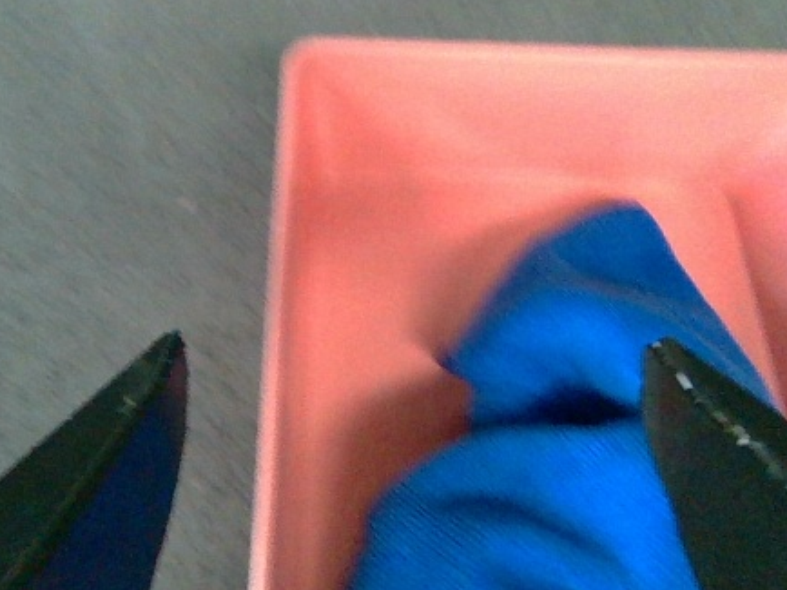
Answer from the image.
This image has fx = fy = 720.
**Question:** Distance between end-effector fingertips and the pink bin at column 428, row 157? Answer in cm. Leave out the unit.
**Answer:** 27.8

**Question:** Distance between end-effector fingertips and the blue fluffy towel at column 537, row 520? Answer in cm. Leave out the unit.
**Answer:** 18.4

